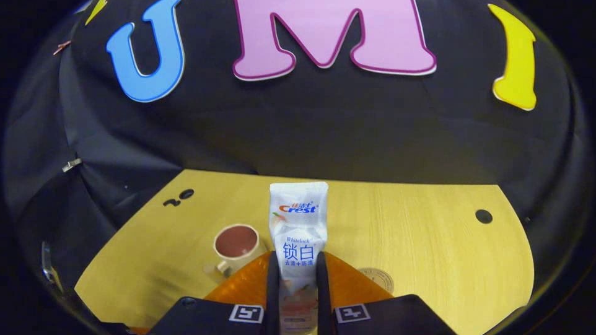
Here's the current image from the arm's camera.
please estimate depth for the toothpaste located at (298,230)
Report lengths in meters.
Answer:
0.13 meters
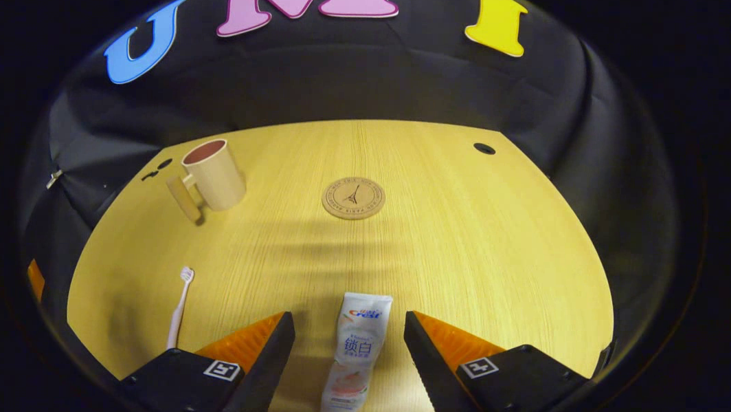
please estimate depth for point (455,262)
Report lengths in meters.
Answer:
0.24 meters
